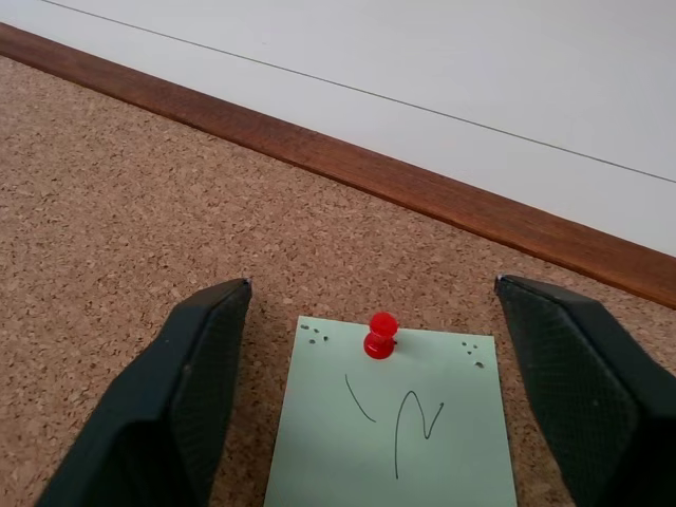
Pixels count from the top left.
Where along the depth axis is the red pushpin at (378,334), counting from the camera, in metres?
0.094
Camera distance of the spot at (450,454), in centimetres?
8.9
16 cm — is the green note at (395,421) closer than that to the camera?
yes
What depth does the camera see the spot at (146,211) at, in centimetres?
12.9
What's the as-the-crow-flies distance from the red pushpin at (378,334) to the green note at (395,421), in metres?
0.020
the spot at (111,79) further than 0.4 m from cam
no
